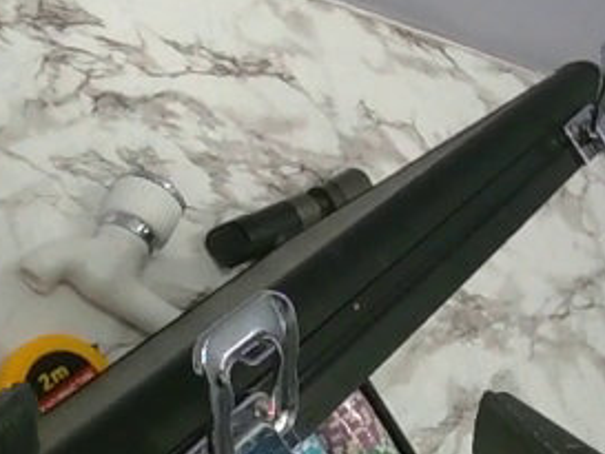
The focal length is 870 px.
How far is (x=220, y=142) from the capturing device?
21.10 inches

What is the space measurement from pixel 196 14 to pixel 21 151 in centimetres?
16.9

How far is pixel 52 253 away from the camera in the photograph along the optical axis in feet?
1.382

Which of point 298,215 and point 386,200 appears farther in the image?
point 298,215

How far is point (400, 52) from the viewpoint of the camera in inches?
27.26

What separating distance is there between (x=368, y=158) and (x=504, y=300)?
0.156 meters

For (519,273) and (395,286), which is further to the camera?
(519,273)

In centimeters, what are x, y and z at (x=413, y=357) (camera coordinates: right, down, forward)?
(7.4, 8.8, 57.6)

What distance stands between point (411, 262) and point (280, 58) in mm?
398

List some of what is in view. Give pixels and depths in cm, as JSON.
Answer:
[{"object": "black cylinder", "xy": [286, 215], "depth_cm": 51.7}, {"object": "yellow tape measure", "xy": [47, 364], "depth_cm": 38.9}]

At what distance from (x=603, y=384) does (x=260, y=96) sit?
1.243 ft

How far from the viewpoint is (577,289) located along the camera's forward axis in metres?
0.738

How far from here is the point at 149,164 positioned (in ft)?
1.623

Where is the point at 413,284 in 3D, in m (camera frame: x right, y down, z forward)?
(0.028, 0.015, 0.219)

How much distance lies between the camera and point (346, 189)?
55.7 cm

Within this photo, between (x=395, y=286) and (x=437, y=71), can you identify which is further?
(x=437, y=71)

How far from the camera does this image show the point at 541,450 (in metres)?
0.110

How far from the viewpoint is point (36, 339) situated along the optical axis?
0.393 m
